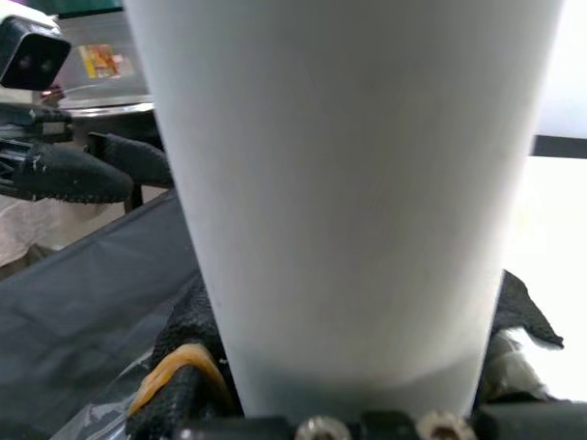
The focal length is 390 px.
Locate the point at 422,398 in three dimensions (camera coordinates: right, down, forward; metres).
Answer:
(0.024, 0.034, 0.073)

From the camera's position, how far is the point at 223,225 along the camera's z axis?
5.9 centimetres

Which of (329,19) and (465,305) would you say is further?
(465,305)

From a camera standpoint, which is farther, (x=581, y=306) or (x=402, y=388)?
(x=581, y=306)

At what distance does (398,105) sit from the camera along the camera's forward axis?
4.5cm

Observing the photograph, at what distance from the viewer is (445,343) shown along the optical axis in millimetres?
68

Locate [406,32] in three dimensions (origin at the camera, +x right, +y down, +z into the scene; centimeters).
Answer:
(1.2, -2.0, 4.1)

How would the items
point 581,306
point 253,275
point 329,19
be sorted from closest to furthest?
point 329,19 → point 253,275 → point 581,306

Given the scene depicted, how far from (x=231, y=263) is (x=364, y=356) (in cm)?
2.7

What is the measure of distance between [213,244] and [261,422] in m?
0.028

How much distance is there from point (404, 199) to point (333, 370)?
0.112ft

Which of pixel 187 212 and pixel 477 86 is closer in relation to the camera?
pixel 477 86

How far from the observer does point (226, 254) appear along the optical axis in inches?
2.47

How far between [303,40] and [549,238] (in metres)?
0.407

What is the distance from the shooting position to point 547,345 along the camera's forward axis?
2.74 inches

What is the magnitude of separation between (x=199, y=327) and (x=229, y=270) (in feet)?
0.047

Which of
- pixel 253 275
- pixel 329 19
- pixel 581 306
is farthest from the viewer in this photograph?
pixel 581 306

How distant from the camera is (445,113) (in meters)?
0.046

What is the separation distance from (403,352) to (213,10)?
0.058 metres

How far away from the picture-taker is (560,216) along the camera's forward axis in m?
0.404

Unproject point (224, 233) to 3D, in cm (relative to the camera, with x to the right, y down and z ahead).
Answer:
(-1.1, 0.2, 6.0)

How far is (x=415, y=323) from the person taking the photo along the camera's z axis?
0.207ft

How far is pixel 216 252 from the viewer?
0.064 m
